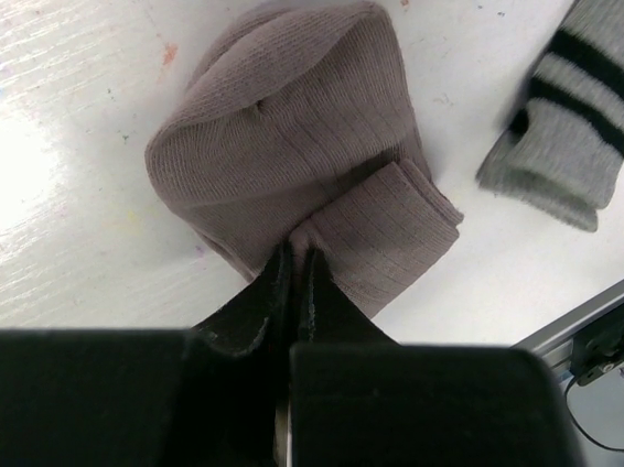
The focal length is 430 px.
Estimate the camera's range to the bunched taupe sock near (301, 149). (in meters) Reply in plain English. Relative to the camera, the bunched taupe sock near (301, 149) sits at a depth of 0.132 meters.
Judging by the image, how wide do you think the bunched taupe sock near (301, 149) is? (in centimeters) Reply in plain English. The physical width of the bunched taupe sock near (301, 149) comes out to 10.0 centimeters.
